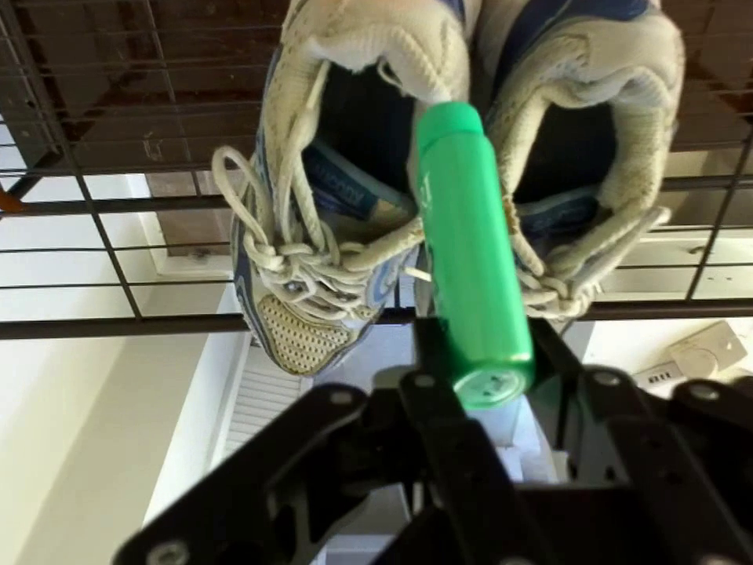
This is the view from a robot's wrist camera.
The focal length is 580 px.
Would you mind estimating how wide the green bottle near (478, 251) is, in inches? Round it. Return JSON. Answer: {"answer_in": 1}
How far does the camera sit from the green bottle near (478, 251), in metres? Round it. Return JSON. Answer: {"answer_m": 0.16}
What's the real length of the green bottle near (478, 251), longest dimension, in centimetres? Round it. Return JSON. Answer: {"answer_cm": 10}
